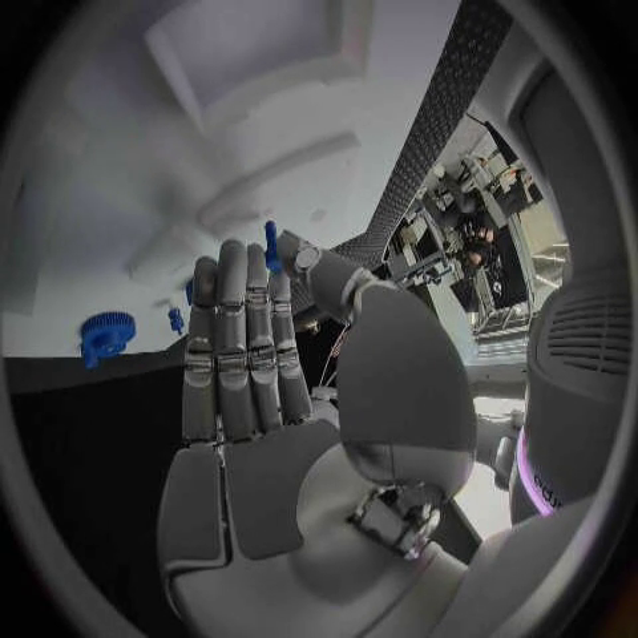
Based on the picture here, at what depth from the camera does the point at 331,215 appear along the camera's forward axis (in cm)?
17.1

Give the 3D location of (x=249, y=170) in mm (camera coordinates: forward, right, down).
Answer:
(85, -38, -68)

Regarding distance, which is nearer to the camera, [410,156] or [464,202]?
[410,156]

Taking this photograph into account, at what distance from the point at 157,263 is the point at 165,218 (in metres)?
0.039

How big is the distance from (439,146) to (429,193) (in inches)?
108.04

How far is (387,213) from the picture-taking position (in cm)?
23.7

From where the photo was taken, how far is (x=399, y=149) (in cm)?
11.5

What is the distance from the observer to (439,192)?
1.985 metres

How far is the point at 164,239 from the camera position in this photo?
0.088 metres

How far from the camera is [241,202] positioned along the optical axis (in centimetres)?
10.0

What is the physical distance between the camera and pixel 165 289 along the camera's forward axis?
12.8 cm

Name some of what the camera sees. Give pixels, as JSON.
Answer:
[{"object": "small blue peg", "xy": [271, 245]}]

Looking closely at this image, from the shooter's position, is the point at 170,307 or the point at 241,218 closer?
the point at 241,218

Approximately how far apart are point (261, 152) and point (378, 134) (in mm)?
81

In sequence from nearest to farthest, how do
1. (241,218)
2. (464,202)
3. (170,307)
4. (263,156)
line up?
(263,156) → (241,218) → (170,307) → (464,202)

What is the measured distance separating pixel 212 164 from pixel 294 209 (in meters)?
0.073

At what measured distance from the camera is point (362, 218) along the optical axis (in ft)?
0.686

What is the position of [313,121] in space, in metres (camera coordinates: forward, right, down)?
(0.073, -0.001, -0.084)
